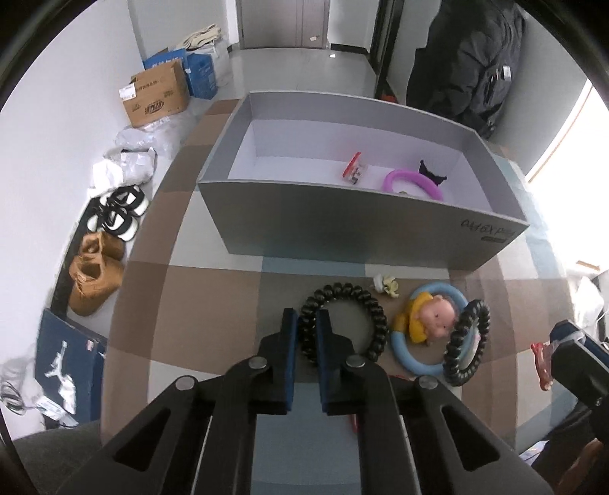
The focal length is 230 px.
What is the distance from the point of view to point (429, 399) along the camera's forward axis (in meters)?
0.055

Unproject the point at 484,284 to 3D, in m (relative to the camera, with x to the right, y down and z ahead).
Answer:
(0.138, 0.019, 0.140)

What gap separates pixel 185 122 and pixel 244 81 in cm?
68.7

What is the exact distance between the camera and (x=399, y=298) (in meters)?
0.134

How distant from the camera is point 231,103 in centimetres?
23.2

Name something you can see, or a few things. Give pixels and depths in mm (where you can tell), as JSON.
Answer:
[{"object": "doll", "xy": [430, 324], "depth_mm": 104}, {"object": "black spiral hair tie", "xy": [358, 295]}, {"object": "purple ring", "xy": [413, 183]}, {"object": "black bag", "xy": [468, 57]}, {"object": "grey box", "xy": [343, 225], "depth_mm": 109}, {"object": "small yellow-white flower clip", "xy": [388, 284], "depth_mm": 130}]

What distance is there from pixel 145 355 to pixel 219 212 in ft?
0.324

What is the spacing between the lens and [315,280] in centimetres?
13.8

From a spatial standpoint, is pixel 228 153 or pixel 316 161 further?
pixel 316 161

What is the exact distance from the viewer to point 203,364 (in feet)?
0.368

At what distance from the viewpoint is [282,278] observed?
0.452 feet

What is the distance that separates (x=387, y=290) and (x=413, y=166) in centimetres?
11.6

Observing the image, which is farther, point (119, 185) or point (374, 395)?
point (119, 185)

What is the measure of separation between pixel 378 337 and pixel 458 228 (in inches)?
2.83

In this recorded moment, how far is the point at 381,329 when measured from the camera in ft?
0.392

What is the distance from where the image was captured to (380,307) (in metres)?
0.126

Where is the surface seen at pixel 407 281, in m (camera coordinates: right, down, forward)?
(0.066, 0.014, 0.140)

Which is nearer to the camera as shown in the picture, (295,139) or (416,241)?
(416,241)
